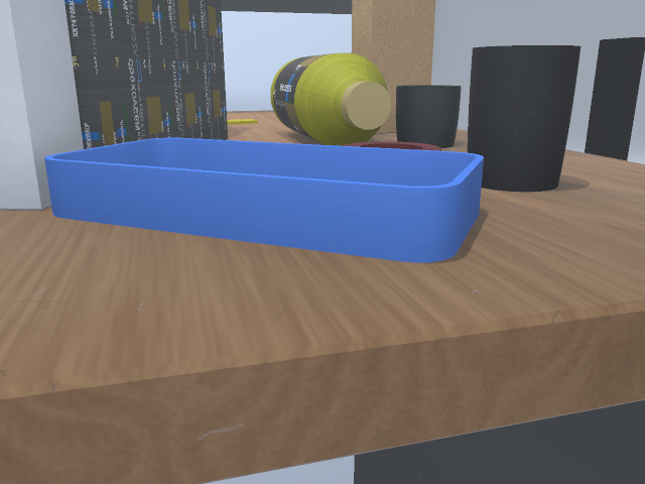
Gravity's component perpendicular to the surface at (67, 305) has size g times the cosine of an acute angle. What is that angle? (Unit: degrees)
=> 0
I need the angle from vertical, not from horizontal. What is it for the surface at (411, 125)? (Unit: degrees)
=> 4
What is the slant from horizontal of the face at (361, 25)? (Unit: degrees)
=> 90
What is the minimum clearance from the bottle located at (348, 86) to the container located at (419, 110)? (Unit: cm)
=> 0.9
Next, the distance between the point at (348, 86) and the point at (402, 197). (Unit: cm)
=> 22.3
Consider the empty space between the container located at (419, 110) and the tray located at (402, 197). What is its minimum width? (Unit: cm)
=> 17.1
